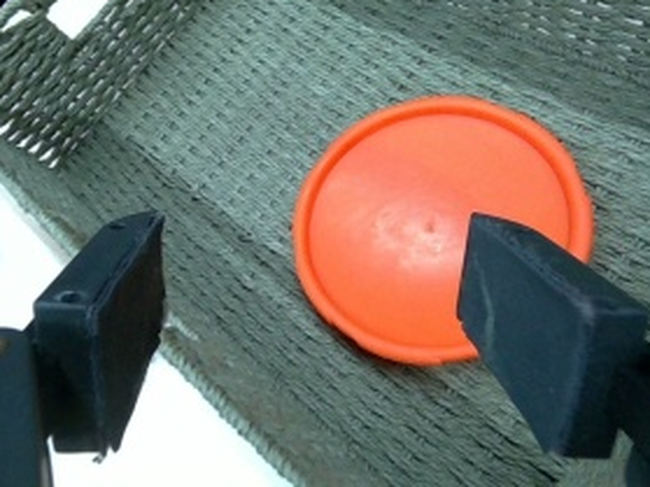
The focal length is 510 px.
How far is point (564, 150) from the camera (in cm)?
25.3
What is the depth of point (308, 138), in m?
0.33
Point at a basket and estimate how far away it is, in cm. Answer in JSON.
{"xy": [276, 29], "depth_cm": 37.8}
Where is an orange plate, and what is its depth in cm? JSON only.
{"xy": [446, 157], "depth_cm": 28.2}
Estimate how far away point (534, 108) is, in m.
0.29
